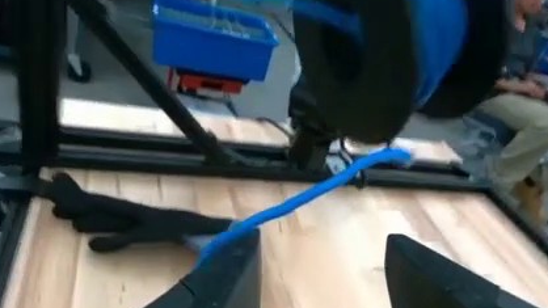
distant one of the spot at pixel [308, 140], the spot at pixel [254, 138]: spot at pixel [254, 138]
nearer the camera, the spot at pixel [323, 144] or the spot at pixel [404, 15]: spot at pixel [404, 15]
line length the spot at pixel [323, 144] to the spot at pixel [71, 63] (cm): 201
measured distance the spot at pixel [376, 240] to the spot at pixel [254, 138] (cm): 27
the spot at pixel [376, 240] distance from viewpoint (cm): 57
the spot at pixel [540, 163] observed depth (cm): 210
